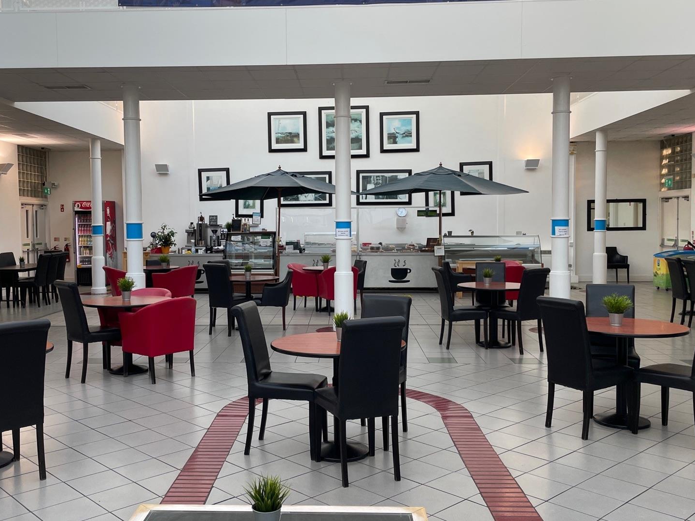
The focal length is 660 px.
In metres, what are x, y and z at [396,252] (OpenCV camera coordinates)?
(0.97, -0.16, 13.01)

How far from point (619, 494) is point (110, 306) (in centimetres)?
427

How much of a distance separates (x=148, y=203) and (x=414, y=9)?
870 centimetres

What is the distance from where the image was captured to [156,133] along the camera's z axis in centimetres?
1425

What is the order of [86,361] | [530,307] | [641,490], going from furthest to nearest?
1. [530,307]
2. [86,361]
3. [641,490]

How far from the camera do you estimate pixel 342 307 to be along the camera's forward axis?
8430mm

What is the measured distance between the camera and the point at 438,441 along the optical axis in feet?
14.5

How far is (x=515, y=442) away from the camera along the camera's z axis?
14.5ft

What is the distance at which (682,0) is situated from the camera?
7.32 m

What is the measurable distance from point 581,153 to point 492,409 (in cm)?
1102

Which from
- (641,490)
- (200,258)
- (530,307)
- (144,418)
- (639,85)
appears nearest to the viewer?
(641,490)

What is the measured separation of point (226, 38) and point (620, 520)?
20.4 ft

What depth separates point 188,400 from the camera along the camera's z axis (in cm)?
538

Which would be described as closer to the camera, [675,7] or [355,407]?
[355,407]

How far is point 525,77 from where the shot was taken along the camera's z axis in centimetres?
830

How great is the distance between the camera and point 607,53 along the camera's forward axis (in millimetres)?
7362

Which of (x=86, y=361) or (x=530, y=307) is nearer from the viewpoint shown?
(x=86, y=361)

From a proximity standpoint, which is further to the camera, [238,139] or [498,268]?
[238,139]

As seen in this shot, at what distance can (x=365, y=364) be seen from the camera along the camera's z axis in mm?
3604

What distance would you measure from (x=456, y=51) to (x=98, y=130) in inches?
305

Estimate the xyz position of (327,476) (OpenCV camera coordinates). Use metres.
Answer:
(-0.11, 1.24, 3.76)

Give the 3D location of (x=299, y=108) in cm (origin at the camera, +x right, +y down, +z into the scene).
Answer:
(-104, -329, 1418)

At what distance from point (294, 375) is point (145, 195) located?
11.0 m
